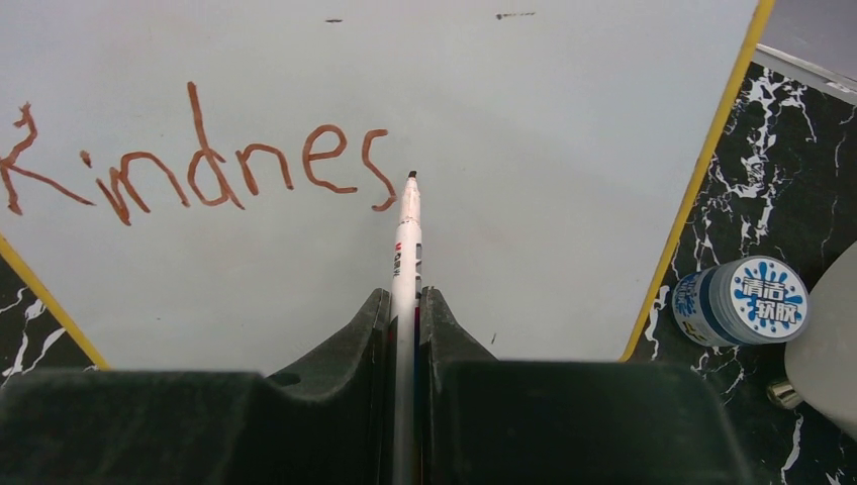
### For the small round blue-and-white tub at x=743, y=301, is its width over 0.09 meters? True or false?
False.

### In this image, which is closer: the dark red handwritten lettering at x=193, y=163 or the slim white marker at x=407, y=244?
The slim white marker.

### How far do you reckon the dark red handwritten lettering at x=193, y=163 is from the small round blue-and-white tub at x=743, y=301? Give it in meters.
0.358 meters.

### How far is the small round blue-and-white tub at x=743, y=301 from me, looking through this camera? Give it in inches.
12.2 inches.

